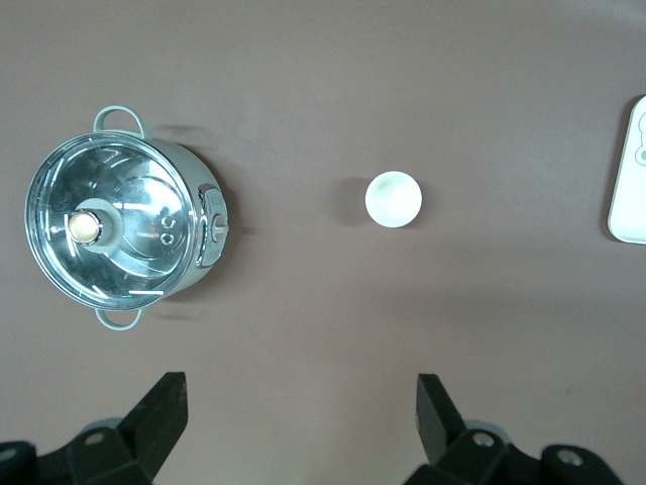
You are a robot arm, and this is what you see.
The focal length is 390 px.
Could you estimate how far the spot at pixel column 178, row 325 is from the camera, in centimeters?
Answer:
68.2 cm, roughly.
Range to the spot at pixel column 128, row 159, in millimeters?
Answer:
Estimated at 566 mm.
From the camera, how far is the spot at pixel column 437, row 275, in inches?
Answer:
The spot at pixel column 437, row 275 sits about 24.9 in away.
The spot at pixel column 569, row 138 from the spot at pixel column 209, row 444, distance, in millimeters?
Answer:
About 794 mm, straight-line.
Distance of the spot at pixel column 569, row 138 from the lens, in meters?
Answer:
Approximately 0.590 m.
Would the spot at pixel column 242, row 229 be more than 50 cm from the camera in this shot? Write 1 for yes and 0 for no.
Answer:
1
